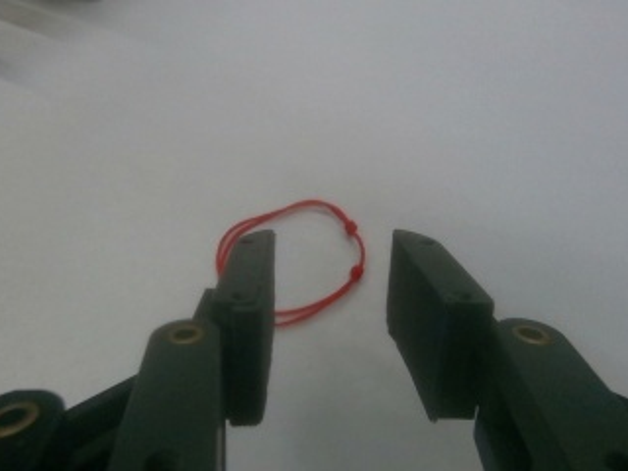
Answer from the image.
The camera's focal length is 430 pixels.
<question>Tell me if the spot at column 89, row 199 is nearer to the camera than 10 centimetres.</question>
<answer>no</answer>
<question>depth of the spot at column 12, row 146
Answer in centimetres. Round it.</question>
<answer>That's 19 centimetres.</answer>
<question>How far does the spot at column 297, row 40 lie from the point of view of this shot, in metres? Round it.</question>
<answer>That's 0.23 metres.</answer>
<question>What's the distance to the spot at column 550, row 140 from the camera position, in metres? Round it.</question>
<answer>I'd estimate 0.20 metres.</answer>
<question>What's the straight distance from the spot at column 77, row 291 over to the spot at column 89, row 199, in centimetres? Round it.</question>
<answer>Roughly 4 centimetres in a straight line.</answer>
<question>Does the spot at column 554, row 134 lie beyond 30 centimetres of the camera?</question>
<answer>no</answer>
